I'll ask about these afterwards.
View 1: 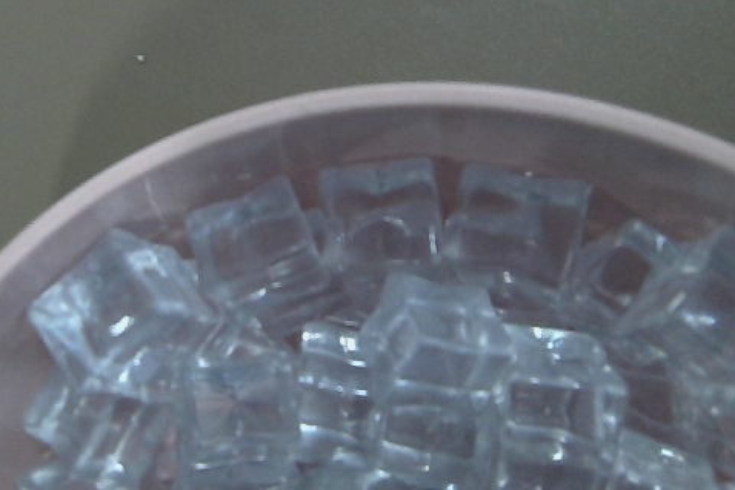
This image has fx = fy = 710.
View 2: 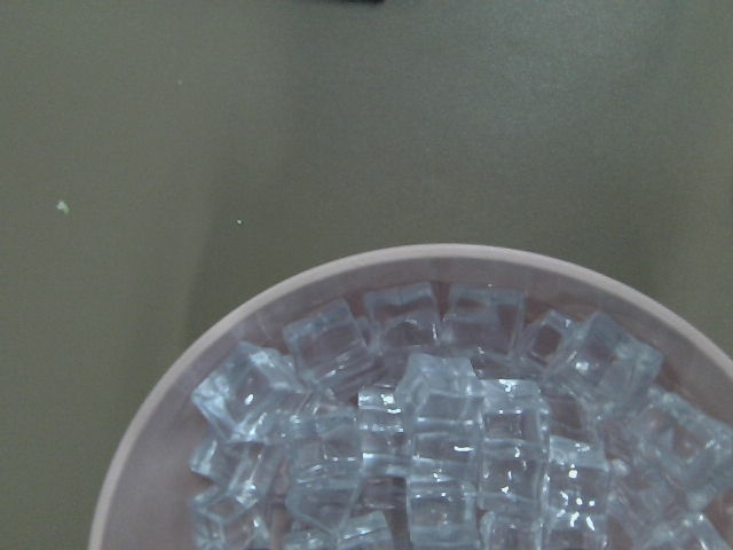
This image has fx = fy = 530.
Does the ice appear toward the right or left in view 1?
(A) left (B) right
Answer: A
